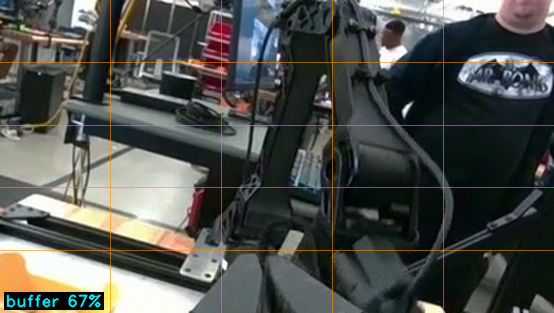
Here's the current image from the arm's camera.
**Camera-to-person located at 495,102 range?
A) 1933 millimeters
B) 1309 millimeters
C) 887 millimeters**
B) 1309 millimeters

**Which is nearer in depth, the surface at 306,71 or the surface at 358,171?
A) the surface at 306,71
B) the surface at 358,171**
B) the surface at 358,171

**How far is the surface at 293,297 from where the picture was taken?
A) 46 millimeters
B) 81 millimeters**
B) 81 millimeters

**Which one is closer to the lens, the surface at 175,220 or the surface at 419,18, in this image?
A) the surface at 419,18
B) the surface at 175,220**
B) the surface at 175,220

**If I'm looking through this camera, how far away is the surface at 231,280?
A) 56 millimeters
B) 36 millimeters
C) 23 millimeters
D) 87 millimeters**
D) 87 millimeters

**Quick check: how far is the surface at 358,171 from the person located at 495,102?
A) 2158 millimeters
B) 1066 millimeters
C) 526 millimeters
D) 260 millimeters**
B) 1066 millimeters

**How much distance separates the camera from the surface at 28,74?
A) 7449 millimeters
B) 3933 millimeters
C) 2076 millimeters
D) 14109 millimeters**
B) 3933 millimeters

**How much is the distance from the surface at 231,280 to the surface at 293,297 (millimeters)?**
13 millimeters.

